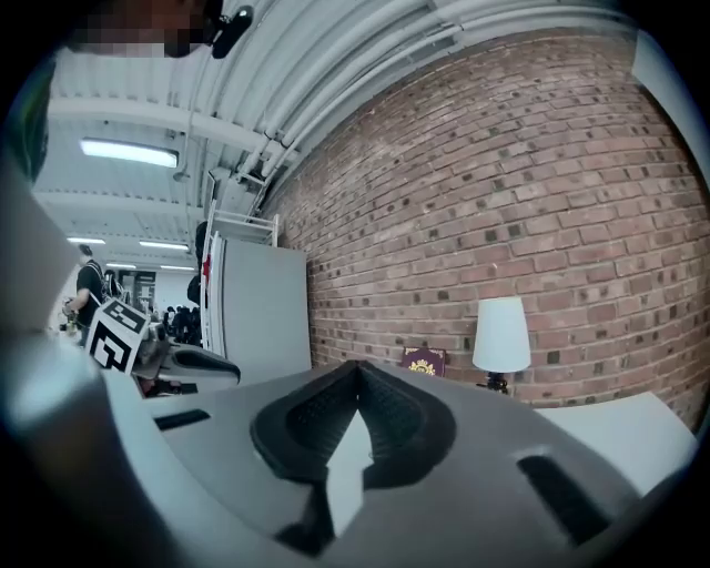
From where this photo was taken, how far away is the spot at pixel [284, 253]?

0.959 m

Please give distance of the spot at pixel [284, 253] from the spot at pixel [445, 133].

1.041 m

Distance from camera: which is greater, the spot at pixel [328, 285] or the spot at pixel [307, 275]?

the spot at pixel [307, 275]

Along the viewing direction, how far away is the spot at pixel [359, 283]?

0.835 m

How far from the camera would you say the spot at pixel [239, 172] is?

1.524 m

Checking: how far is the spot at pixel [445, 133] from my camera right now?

0.538 m

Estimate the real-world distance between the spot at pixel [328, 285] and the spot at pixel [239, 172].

1.860 m

